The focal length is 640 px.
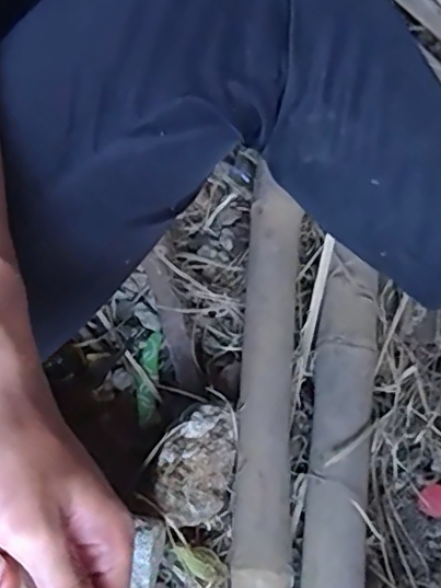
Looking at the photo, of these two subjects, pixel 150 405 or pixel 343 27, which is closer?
pixel 343 27

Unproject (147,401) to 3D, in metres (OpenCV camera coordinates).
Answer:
(-0.070, 0.103, 0.599)

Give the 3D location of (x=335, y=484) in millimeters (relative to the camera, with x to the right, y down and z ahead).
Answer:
(94, 158, 522)

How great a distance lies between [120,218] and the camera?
39.7 cm

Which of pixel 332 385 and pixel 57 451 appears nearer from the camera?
pixel 57 451

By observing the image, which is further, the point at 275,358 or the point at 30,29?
the point at 275,358

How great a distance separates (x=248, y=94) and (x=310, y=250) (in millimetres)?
266

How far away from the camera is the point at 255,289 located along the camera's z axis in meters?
0.60

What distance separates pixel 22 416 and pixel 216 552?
34.1 centimetres

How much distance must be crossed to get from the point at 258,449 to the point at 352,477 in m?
0.08

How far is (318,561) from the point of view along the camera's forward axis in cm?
51.1

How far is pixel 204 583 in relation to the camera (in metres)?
0.53

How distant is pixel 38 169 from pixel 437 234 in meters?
0.29

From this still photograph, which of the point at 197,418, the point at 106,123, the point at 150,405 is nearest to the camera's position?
the point at 106,123

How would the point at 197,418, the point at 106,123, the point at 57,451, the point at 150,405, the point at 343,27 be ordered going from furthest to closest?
the point at 150,405 > the point at 197,418 > the point at 343,27 > the point at 106,123 > the point at 57,451

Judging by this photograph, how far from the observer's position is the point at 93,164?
1.224 ft

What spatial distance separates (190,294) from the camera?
628mm

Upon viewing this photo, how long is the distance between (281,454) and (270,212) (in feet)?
0.74

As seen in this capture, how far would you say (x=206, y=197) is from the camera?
2.194ft

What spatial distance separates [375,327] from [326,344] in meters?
0.05

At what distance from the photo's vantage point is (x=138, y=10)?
382 millimetres

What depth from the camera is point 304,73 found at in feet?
1.36

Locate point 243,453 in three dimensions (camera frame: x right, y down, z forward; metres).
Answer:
(0.020, 0.139, 0.545)
